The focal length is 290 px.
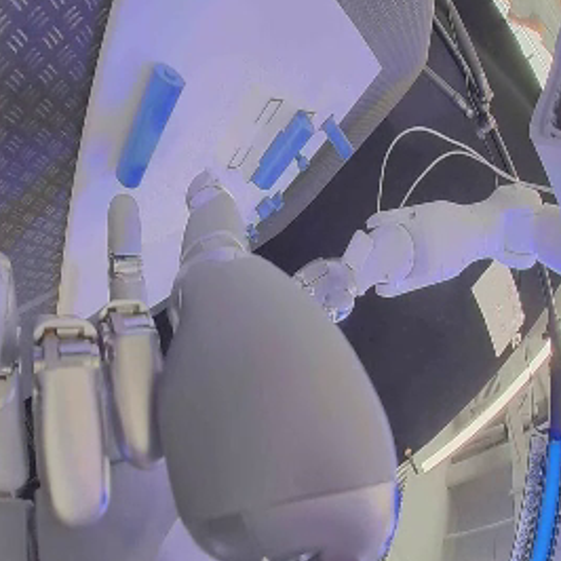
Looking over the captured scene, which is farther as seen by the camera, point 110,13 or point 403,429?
point 403,429

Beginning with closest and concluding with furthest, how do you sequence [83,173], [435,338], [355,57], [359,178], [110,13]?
[110,13] → [83,173] → [355,57] → [359,178] → [435,338]

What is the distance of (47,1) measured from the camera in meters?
0.048

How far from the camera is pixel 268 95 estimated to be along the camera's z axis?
0.621ft

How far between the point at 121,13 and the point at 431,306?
49.61 inches

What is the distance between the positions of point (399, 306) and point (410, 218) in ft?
2.415

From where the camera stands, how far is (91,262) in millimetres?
168

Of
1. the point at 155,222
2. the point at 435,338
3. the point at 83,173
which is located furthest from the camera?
the point at 435,338

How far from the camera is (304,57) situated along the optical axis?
7.38 inches

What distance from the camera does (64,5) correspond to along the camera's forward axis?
5.4 centimetres

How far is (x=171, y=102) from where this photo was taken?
102mm

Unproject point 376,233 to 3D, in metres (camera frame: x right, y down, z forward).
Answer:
(0.161, -0.061, 0.472)

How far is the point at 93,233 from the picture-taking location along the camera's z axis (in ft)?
0.481

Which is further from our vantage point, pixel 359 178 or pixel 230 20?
pixel 359 178

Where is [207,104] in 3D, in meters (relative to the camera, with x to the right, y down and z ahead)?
(-0.037, -0.081, 0.146)

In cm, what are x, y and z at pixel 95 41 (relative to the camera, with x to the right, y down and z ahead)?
(-6.0, -7.1, 7.2)

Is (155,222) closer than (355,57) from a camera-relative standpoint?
Yes

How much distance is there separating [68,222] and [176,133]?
74 mm

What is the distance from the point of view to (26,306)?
0.144 meters

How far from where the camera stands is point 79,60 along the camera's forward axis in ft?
0.235

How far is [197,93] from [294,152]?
10.9 cm

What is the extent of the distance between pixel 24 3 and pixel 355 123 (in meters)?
0.533

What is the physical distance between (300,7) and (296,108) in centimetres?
6.8
